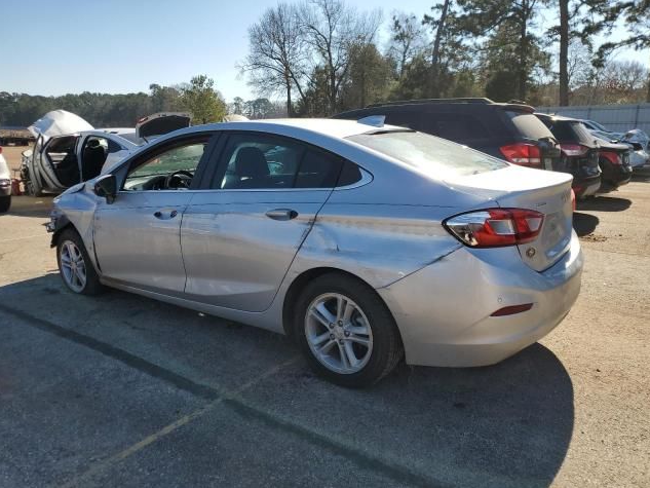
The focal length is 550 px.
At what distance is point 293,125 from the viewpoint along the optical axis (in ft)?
12.2

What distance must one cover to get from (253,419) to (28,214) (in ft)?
30.5

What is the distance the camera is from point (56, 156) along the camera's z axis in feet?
42.5

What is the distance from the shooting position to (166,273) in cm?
419

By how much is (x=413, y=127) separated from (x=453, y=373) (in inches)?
188

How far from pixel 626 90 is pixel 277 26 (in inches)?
1378

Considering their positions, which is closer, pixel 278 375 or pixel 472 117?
pixel 278 375

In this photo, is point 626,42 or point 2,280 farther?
point 626,42

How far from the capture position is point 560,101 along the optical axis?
1301 inches

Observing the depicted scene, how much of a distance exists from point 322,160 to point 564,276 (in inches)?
62.2

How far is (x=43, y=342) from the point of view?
4.12m

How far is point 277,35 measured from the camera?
163 ft

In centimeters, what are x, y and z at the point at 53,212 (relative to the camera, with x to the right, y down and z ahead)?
(-266, -31, 535)

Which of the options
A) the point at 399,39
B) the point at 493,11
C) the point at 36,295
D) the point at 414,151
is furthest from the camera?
the point at 399,39

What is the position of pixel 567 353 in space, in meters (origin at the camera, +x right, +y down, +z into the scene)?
(1.66, 0.75, 3.73)

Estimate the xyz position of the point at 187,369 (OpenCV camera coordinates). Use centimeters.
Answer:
(-92, 84, 364)

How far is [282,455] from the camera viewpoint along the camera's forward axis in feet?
8.80

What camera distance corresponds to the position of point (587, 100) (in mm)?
58697

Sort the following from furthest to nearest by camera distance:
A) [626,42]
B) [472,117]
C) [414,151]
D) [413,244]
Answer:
[626,42]
[472,117]
[414,151]
[413,244]

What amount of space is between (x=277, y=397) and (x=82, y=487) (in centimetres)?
114

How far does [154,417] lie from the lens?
3.04 metres

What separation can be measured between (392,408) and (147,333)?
2142 mm
